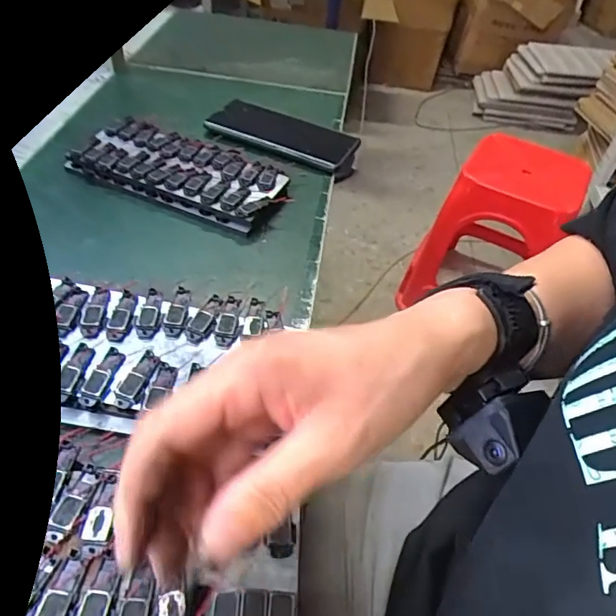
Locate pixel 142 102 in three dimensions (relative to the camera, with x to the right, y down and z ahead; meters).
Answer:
(-0.228, -0.284, 0.694)

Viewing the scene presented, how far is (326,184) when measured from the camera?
51.5 cm

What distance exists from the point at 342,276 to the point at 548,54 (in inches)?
65.55

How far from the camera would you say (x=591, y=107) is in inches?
62.16

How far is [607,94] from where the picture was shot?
1.548 m

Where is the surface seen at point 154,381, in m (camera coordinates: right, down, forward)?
(-0.095, 0.045, 0.311)

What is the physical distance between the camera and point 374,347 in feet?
0.647

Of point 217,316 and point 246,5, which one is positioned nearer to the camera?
point 217,316

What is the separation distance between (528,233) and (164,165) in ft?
3.090

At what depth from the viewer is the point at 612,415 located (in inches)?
7.14

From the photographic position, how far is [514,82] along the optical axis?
7.090 ft

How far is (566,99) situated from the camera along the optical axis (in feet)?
6.712

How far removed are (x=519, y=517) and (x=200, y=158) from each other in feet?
1.349

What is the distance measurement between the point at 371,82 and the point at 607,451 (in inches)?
90.19

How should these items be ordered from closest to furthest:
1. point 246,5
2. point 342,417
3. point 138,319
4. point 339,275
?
point 342,417 → point 138,319 → point 339,275 → point 246,5

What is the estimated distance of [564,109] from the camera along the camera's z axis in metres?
2.044

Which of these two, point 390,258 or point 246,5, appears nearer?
point 390,258

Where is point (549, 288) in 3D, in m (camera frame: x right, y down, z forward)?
(0.143, -0.012, 0.297)

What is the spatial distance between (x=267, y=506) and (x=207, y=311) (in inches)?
7.53

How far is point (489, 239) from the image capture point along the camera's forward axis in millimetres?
1494

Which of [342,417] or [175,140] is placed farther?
[175,140]

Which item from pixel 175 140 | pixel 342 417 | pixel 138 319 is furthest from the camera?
pixel 175 140

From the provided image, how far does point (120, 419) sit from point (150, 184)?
0.240m
